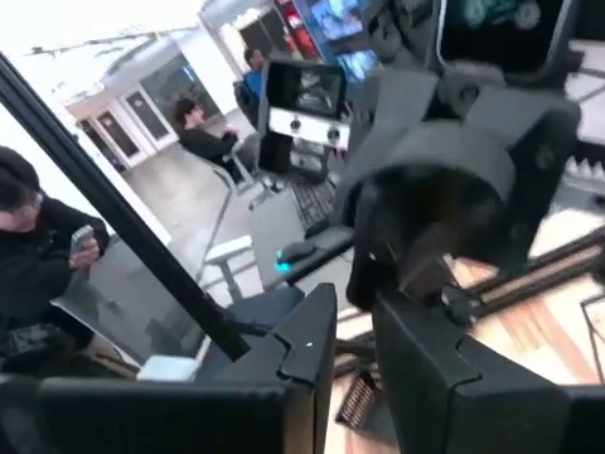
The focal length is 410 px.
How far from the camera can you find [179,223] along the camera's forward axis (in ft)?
15.204

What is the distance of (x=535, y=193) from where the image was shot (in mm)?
129

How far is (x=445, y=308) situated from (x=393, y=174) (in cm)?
69.8

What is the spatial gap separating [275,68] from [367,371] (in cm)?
65.5

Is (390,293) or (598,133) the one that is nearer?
(390,293)

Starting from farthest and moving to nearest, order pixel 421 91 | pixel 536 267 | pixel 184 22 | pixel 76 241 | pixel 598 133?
pixel 184 22 > pixel 598 133 > pixel 76 241 > pixel 536 267 > pixel 421 91

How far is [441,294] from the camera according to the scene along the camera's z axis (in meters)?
0.751

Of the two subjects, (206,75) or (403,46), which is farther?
(206,75)

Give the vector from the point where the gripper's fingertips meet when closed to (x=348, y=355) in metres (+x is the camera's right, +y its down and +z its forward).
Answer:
(0.077, 0.234, 0.700)

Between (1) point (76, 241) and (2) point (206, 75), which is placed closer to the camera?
(1) point (76, 241)

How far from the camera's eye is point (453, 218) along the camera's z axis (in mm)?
116

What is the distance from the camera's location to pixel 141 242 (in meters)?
0.656

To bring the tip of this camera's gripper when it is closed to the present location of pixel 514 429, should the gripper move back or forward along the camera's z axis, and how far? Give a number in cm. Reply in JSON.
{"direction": "back", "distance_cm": 6.6}

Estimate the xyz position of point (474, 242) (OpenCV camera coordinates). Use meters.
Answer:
(0.056, 0.005, 0.131)

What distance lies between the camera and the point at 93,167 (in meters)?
0.612

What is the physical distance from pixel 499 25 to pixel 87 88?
199.64 inches

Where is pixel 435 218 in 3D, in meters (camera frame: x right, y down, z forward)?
(0.037, -0.002, 0.112)

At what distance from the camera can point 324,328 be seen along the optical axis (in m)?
0.078

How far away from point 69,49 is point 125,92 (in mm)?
631

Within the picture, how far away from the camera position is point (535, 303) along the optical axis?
0.707 m

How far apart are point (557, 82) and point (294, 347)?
15.1cm

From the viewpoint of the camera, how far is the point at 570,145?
0.123 meters

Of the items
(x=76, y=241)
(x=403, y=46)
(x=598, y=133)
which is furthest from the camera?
(x=598, y=133)

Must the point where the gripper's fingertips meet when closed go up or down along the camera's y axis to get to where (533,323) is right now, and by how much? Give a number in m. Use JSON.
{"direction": "down", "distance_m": 0.144}

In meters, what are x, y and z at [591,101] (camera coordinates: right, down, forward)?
(2.015, -0.874, 2.772)

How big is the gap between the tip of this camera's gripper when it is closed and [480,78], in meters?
0.101

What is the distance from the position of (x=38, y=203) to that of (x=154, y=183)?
11.999 feet
